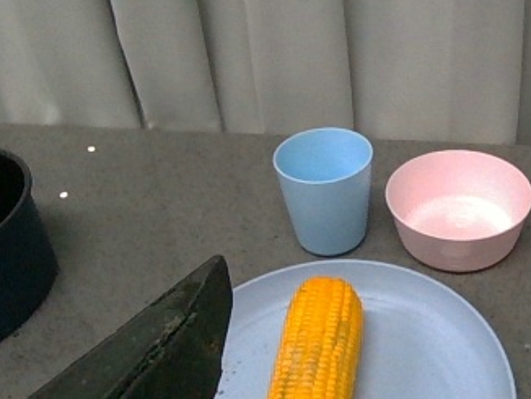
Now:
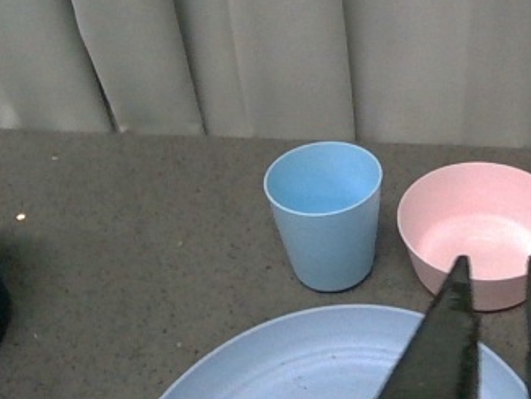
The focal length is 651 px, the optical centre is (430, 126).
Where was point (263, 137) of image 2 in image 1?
[273, 133]
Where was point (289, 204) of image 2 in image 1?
[293, 174]
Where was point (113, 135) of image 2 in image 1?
[142, 131]
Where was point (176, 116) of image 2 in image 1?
[198, 114]
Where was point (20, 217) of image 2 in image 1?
[63, 195]
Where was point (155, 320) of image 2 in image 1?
[178, 276]
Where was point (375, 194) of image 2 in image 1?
[366, 169]
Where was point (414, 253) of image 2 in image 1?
[399, 220]
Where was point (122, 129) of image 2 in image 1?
[151, 126]
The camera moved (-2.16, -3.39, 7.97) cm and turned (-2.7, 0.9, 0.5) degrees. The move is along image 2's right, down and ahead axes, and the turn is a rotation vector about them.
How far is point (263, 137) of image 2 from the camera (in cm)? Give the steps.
Same point in image 1: (273, 133)
Lens distortion: small
Without the rotation = (273, 133) rotated by (2.7, -0.9, -0.5) degrees = (262, 104)
Disparity in y = 104 - 137 = -33 px
Pixels from centre = 104 - 126 = -22 px
Depth = (focal length * move down - pixels from centre * move ahead) / disparity = (651 * (-3.39) - (-22) * 7.97) / (-33) = (-2206.89 - (-175.34)) / (-33) = -2031.55 / (-33) = 61.6 cm
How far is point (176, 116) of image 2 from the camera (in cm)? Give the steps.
Same point in image 1: (198, 114)
Lens distortion: small
Without the rotation = (198, 114) rotated by (2.7, -0.9, -0.5) degrees = (186, 85)
Disparity in y = 85 - 116 = -31 px
Pixels from centre = 85 - 126 = -41 px
Depth = (focal length * move down - pixels from centre * move ahead) / disparity = (651 * (-3.39) - (-41) * 7.97) / (-31) = (-2206.89 - (-326.77)) / (-31) = -1880.12 / (-31) = 60.6 cm
